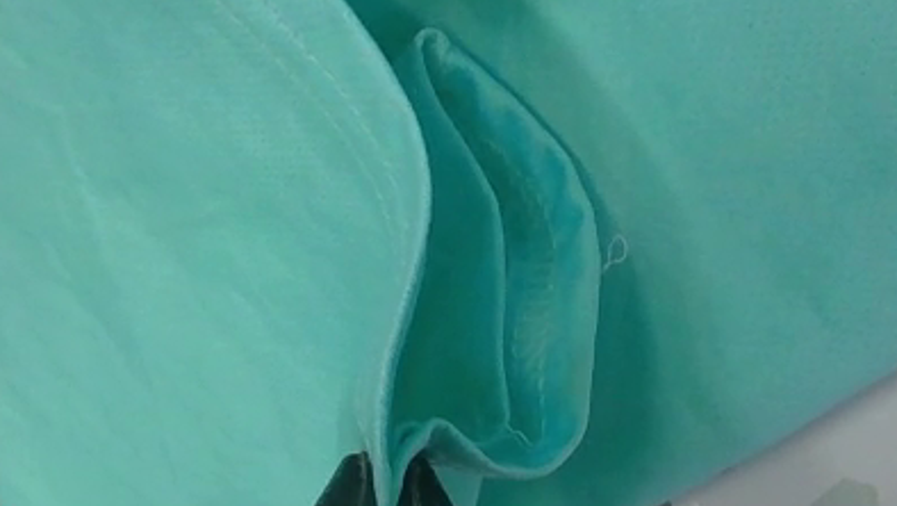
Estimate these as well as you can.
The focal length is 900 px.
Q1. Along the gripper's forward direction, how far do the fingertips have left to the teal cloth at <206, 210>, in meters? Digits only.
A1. 0.063

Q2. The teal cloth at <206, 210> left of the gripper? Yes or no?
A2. Yes

